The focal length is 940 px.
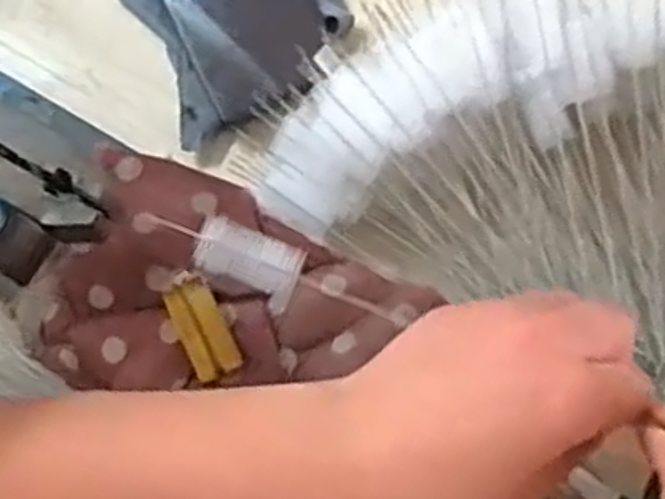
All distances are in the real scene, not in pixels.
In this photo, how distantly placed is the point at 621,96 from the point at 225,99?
214 mm

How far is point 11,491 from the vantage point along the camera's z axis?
287 mm

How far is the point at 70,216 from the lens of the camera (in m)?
0.36

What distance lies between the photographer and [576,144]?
1.589ft

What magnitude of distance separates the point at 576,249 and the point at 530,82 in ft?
0.30

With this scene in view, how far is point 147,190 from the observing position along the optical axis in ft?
1.47

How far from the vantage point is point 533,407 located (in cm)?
30.1

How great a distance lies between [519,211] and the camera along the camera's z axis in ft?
1.60

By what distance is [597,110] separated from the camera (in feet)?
1.59

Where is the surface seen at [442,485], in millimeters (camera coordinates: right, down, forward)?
(36, 77, 303)

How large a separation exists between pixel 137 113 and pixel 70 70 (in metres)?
0.05

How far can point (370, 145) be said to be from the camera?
47.3 centimetres

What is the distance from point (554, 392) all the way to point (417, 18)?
0.769ft

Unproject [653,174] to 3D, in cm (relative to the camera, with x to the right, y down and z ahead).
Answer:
(17.1, -3.9, 50.6)

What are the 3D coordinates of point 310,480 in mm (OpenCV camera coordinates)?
(-7, 75, 302)

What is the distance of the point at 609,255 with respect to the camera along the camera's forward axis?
0.49 meters
